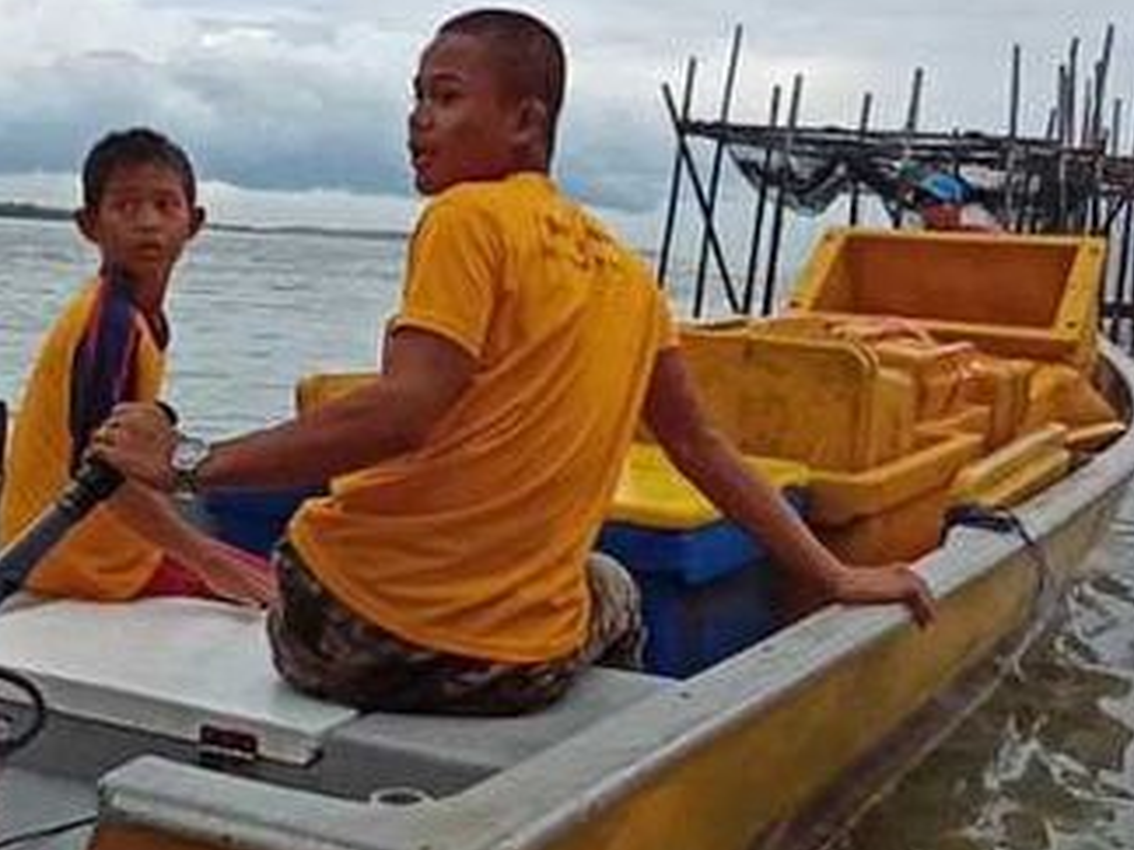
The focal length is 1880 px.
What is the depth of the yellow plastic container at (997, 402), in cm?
609.0
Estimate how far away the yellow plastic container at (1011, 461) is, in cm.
553.7
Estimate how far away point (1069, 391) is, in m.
7.20
